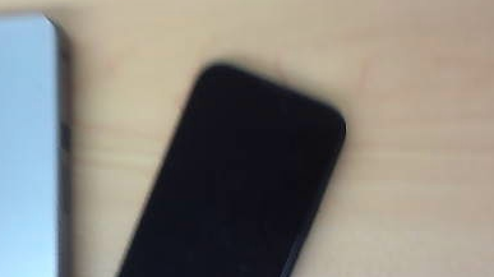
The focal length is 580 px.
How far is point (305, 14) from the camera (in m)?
0.302
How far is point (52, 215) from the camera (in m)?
0.306
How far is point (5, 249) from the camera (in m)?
0.311
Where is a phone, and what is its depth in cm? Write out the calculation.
Position in the image: (235, 195)
Opposite edges: (147, 204), (292, 263)
Apparent size = √((292 − 147)² + (263 − 204)²) = 157 px
Actual size ≈ 7.9 cm
Depth = focal length × actual size / apparent size = 580 × 7.9 / 157 = 29.2 cm
